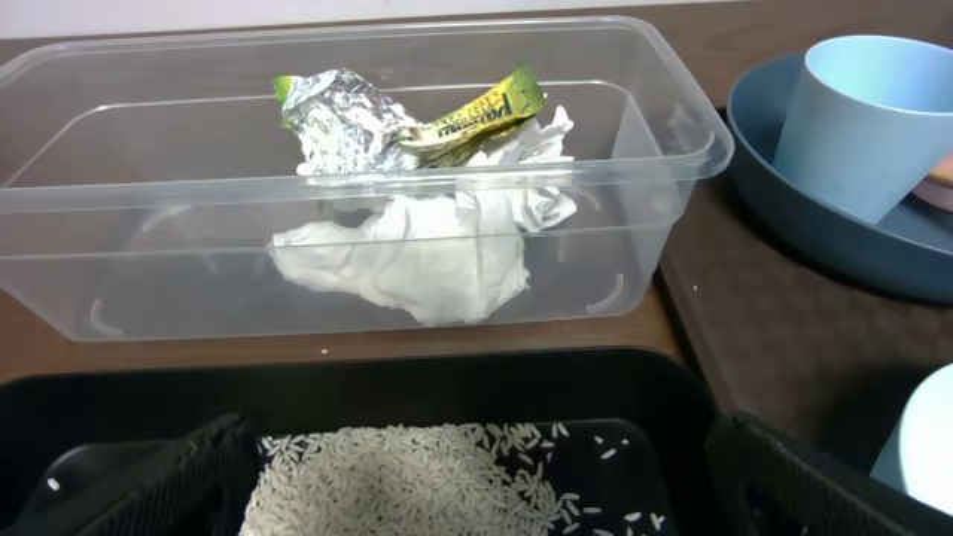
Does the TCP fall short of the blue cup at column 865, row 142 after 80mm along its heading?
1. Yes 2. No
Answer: 1. Yes
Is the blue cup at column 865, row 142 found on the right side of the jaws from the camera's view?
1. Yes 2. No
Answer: 1. Yes
